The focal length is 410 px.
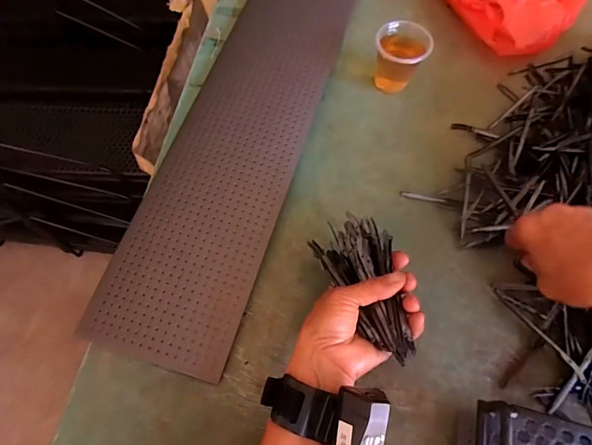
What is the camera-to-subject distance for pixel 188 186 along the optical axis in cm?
43.4

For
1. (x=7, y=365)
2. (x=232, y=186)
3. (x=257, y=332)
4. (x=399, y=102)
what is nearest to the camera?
(x=257, y=332)

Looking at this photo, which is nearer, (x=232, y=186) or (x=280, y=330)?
(x=280, y=330)

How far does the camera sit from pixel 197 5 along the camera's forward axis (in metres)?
0.719

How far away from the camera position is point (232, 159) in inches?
17.69

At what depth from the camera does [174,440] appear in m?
0.341

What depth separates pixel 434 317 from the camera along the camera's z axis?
0.406 meters

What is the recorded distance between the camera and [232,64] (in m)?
0.524

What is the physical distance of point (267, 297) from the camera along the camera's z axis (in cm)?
40.3

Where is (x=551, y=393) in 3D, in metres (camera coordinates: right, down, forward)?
(0.226, 0.152, 0.369)

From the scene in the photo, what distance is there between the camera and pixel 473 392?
0.372 meters

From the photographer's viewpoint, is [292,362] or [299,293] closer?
[292,362]

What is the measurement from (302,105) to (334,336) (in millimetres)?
285

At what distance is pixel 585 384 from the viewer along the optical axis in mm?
365

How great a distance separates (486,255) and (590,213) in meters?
0.127

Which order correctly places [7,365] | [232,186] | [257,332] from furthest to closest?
1. [7,365]
2. [232,186]
3. [257,332]

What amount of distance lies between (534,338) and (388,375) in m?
0.144

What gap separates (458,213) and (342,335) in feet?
0.685

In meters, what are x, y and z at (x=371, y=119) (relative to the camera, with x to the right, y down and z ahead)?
(0.092, -0.126, 0.506)

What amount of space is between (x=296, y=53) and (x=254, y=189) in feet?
0.693

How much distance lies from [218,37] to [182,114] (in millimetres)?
134

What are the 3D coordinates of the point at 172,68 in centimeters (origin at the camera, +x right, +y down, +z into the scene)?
(-20.1, -24.9, 66.2)
